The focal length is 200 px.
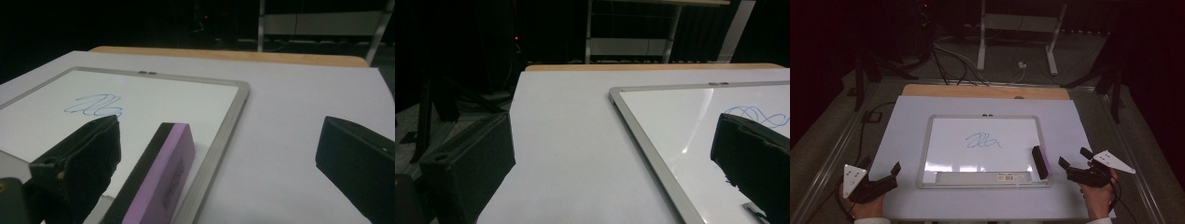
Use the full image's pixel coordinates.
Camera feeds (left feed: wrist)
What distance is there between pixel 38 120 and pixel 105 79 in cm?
14.1

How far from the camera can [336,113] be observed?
26.6cm

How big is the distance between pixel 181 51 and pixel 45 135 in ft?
1.220

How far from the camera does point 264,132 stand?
0.256m

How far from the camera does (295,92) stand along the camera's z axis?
313mm

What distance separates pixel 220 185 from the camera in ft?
0.675

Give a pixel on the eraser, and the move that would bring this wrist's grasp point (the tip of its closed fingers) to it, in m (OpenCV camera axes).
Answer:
(160, 175), offset (-0.037, 0.044, 0.046)

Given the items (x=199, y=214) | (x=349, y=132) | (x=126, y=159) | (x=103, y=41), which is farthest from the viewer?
(x=103, y=41)

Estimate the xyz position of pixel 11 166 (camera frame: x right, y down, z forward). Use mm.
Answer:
(-235, 69, 255)

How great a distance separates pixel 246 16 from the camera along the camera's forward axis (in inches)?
66.98

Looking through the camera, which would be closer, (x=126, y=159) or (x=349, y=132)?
(x=349, y=132)

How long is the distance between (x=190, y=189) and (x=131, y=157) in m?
0.089

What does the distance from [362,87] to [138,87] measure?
369 millimetres

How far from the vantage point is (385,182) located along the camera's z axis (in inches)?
2.42

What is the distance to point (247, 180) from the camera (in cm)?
20.6

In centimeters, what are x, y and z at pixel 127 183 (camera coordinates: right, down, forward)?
(-5.4, 5.6, 15.7)

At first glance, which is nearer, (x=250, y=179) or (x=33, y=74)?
(x=250, y=179)

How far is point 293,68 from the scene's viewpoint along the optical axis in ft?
1.231
